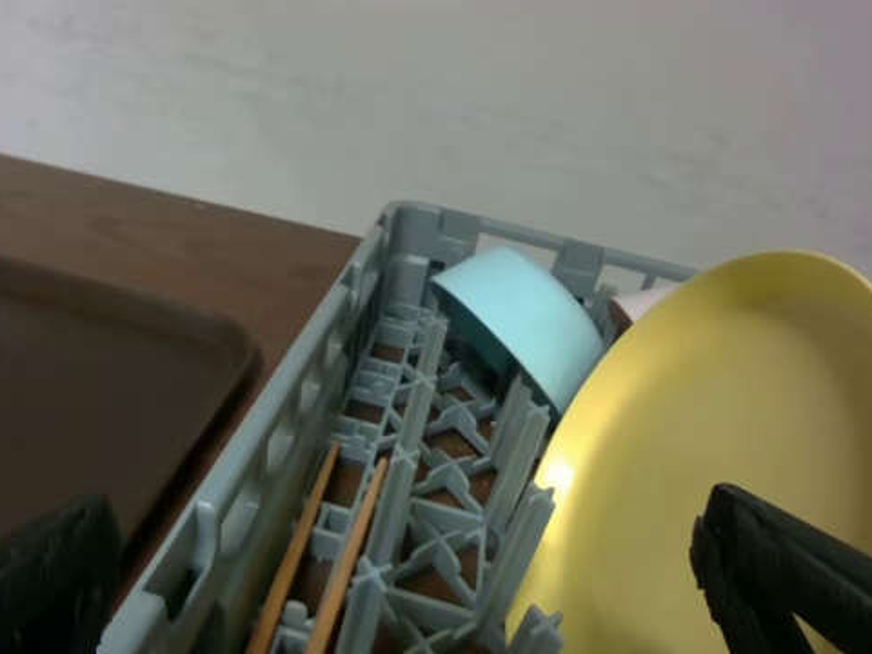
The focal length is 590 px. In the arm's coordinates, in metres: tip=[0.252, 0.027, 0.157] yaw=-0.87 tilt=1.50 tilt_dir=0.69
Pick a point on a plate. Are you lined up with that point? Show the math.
Plate: pixel (749, 436)
Going straight down, the gripper lands: below the picture
Offset right in the picture ≈ 0.139 m
Offset up in the picture ≈ 0.105 m
Picture right, in the arm's axes = (cos(yaw), sin(yaw)) = (cos(-0.87), sin(-0.87)) = (0.645, -0.764)
Picture up, in the arm's axes = (-sin(yaw), cos(yaw)) = (0.764, 0.645)
Move = offset right * picture right + offset up * picture up = 0.139 * (0.645, -0.764) + 0.105 * (0.764, 0.645) = (0.170, -0.038) m
Goal = tip + move = (0.252, 0.027) + (0.170, -0.038) = (0.422, -0.011) m
Length of the move = sqrt(0.170^2 + (-0.038)^2) = 0.174 m
Lined up (within 0.02 m)? 0.174 >= 0.02, so no
